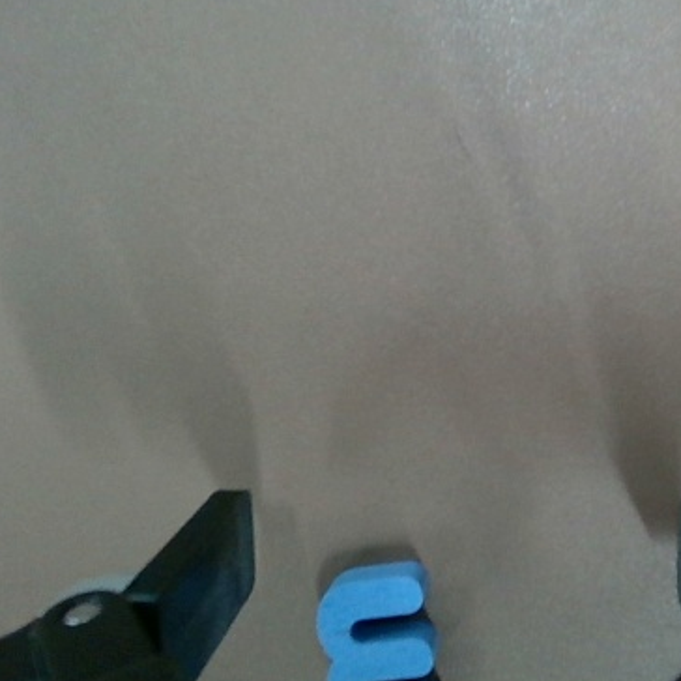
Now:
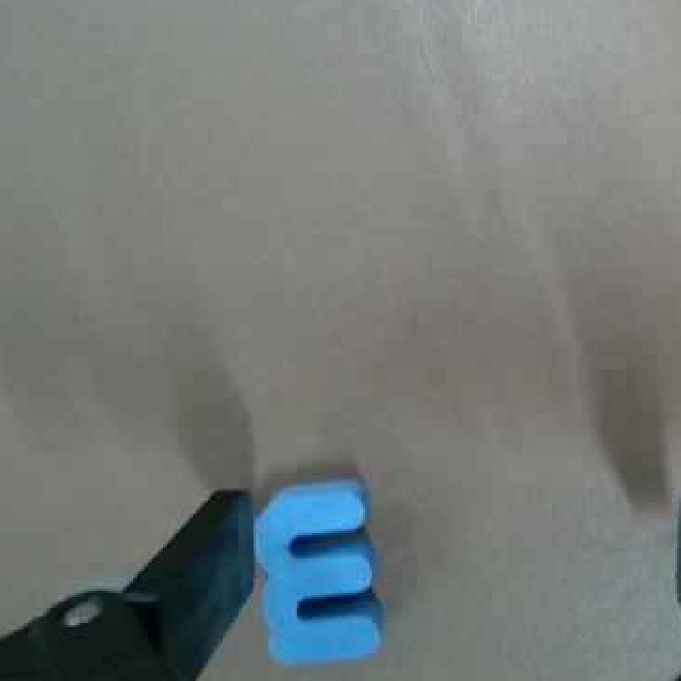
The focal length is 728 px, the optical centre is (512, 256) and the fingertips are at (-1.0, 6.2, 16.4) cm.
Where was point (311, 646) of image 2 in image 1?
out of view
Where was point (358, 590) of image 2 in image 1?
[420, 674]
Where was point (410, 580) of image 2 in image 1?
[473, 661]
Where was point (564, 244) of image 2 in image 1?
[595, 290]
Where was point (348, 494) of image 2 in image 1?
[407, 577]
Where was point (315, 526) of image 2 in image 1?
[376, 610]
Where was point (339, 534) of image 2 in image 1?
[400, 617]
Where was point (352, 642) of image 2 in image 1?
out of view
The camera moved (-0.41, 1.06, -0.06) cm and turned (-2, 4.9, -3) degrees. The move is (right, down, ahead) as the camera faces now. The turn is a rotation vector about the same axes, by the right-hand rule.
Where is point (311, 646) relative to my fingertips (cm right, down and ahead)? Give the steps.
In image 1: out of view, so can't triangulate
Estimated depth ≈ 15.5 cm
Right of the camera = (x − centre x) × depth ÷ focal length = (311 − 512) × 15.5 ÷ 728 = -4.3 cm
Down from the camera = (y − centre y) × depth ÷ focal length = (646 − 256) × 15.5 ÷ 728 = 8.3 cm
From the fingertips = (right, down, depth) − fingertips = (-4.3, 8.3, 15.5) − (-1.0, 6.2, 16.4) = (-3.3, 2.1, -0.9) cm
Would closing now pinch that exact spot? no
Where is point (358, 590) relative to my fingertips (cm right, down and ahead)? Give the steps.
In image 1: (420, 674)
Lens distortion: small
With the camera's turn undone = (420, 674) rotated by (2, -4.9, 3) degrees = (337, 640)
Parallax in y = 640 − 590 = 50 px
Pixels from centre = 640 − 256 = 384 px
Depth = (focal length × move down − pixels from centre × move ahead) ÷ parallax = (728 × 1.06 − 384 × (-0.06)) ÷ 50 = (771.68 − (-23.04)) ÷ 50 = 794.72 ÷ 50 = 15.9 cm
Right of the camera = (x − centre x) × depth ÷ focal length = (358 − 512) × 15.9 ÷ 728 = -3.4 cm
Down from the camera = (y − centre y) × depth ÷ focal length = (590 − 256) × 15.9 ÷ 728 = 7.3 cm
From the fingertips = (right, down, depth) − fingertips = (-3.4, 7.3, 15.9) − (-1.0, 6.2, 16.4) = (-2.4, 1.1, -0.5) cm
Would closing now pinch that exact spot? maybe
